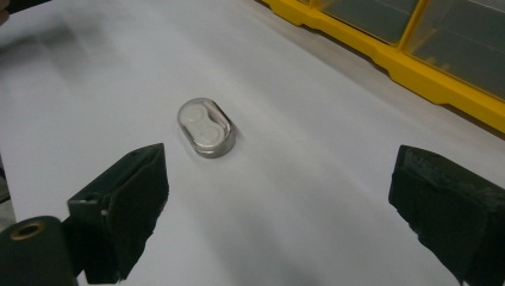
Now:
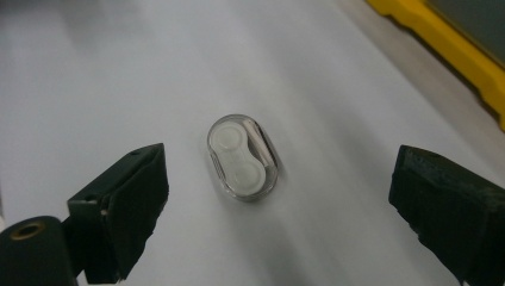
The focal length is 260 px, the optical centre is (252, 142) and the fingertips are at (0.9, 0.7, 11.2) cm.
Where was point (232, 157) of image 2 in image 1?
[197, 125]
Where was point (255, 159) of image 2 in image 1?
[215, 123]
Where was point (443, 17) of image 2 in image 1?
[334, 16]
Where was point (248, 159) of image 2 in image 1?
[209, 124]
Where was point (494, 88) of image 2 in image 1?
[377, 52]
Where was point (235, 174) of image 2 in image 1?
[201, 135]
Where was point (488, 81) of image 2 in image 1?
[373, 49]
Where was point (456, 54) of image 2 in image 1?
[349, 37]
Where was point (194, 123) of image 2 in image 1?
[167, 115]
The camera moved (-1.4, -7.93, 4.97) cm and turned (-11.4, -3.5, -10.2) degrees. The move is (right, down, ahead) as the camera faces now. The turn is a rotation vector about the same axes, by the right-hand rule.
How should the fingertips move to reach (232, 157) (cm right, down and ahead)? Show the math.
In image 1: (197, 125)
Lens distortion: small
Corrected for the turn = (197, 125) rotated by (11.4, 3.5, 10.2) degrees = (220, 64)
Disparity in y = 64 − 157 = -93 px
Pixels from centre = 64 − 142 = -78 px
Depth = (focal length × move down − pixels from centre × move ahead) / disparity = (260 × (-7.93) − (-78) × 4.97) / (-93) = (-2061.8 − (-387.66)) / (-93) = -1674.14 / (-93) = 18.0 cm
Right of the camera = (x − centre x) × depth / focal length = (232 − 252) × 18.0 / 260 = -1.4 cm
Down from the camera = (y − centre y) × depth / focal length = (157 − 142) × 18.0 / 260 = 1.0 cm
Offset = (right, down, depth) − fingertips = (-1.4, 1.0, 18.0) − (0.9, 0.7, 11.2) = (-2.3, 0.3, 6.8) cm
If I closed now, would that point be between the fingertips? no
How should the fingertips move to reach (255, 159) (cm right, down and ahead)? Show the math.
In image 1: (215, 123)
Lens distortion: small
Corrected for the turn = (215, 123) rotated by (11.4, 3.5, 10.2) degrees = (239, 65)
Disparity in y = 65 − 159 = -94 px
Pixels from centre = 65 − 142 = -77 px
Depth = (focal length × move down − pixels from centre × move ahead) / disparity = (260 × (-7.93) − (-77) × 4.97) / (-94) = (-2061.8 − (-382.69)) / (-94) = -1679.11 / (-94) = 17.9 cm
Right of the camera = (x − centre x) × depth / focal length = (255 − 252) × 17.9 / 260 = 0.2 cm
Down from the camera = (y − centre y) × depth / focal length = (159 − 142) × 17.9 / 260 = 1.2 cm
Offset = (right, down, depth) − fingertips = (0.2, 1.2, 17.9) − (0.9, 0.7, 11.2) = (-0.7, 0.5, 6.7) cm
If I closed now, would that point be between the fingertips? no
